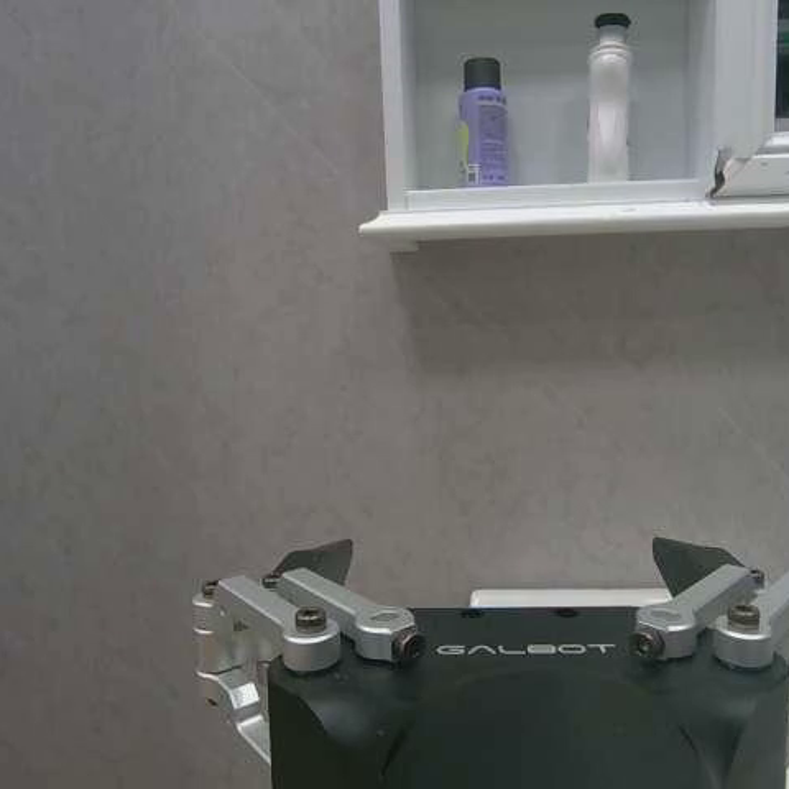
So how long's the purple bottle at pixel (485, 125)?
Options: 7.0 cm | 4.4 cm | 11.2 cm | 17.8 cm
11.2 cm
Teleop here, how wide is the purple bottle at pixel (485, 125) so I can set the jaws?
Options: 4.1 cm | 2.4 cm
4.1 cm
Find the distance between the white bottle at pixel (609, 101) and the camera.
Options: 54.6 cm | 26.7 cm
54.6 cm
